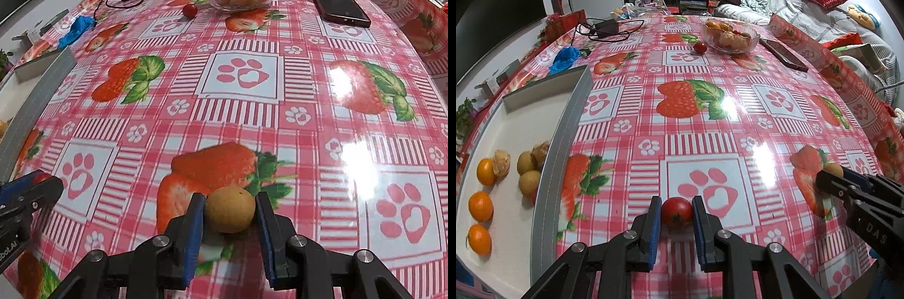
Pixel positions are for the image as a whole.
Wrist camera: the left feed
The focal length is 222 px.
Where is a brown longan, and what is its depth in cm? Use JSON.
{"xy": [230, 210], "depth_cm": 10.4}
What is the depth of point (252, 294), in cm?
9.8
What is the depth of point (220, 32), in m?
0.250
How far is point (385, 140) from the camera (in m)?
0.141
